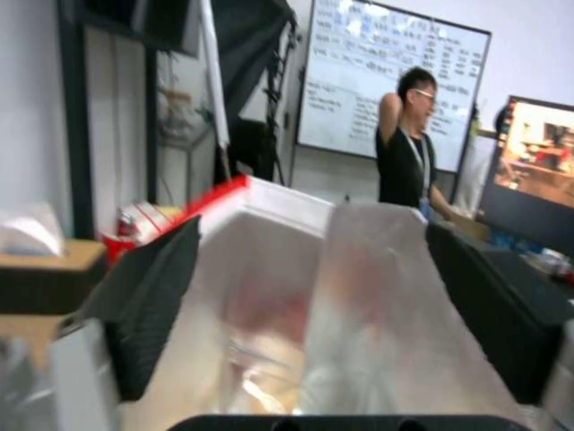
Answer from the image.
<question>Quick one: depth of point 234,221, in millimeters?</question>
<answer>about 306 mm</answer>
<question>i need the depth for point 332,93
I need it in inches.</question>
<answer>about 93 in</answer>
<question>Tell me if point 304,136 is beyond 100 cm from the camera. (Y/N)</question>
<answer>Y</answer>
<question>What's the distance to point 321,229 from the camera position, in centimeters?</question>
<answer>about 31 cm</answer>
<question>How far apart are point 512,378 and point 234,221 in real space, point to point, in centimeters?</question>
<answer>about 26 cm</answer>
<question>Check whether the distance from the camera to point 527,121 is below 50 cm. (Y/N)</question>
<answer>N</answer>
